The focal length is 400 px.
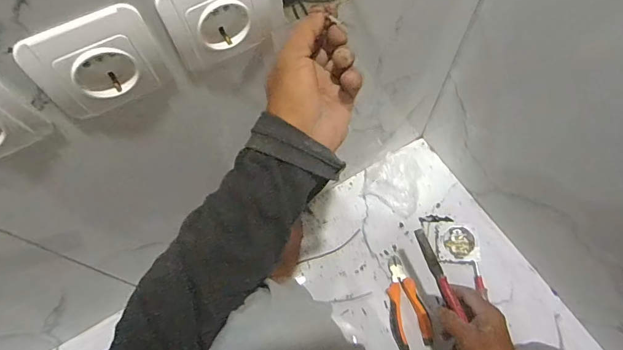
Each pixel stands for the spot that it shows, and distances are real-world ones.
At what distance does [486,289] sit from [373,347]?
21.8cm

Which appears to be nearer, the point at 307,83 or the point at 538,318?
the point at 307,83

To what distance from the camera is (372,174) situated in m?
0.76

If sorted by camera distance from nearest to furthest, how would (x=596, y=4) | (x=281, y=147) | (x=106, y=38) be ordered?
(x=106, y=38) < (x=281, y=147) < (x=596, y=4)

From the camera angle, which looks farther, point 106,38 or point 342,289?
point 342,289

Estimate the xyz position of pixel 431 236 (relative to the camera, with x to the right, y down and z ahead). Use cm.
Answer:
(22.4, 11.4, 72.1)

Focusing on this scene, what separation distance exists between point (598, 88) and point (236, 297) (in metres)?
0.43

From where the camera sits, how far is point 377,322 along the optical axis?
0.67 m

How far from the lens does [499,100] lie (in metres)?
0.55

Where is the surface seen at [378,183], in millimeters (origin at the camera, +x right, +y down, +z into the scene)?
(131, 18, 763)

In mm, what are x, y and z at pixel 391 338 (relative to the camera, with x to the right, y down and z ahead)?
(135, 273, 649)

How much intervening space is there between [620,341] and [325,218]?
1.686 ft

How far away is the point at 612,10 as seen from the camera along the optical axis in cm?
36.8

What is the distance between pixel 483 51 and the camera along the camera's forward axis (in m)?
0.53

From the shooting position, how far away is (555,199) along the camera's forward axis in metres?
0.56

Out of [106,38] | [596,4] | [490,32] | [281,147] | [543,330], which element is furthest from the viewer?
[543,330]

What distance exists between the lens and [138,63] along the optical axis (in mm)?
302

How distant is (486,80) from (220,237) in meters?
0.44

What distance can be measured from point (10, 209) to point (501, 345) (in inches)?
21.47

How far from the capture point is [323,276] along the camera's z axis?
27.69 inches

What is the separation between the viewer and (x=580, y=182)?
49.6cm

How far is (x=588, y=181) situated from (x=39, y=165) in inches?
23.59

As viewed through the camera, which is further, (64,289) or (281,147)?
(64,289)
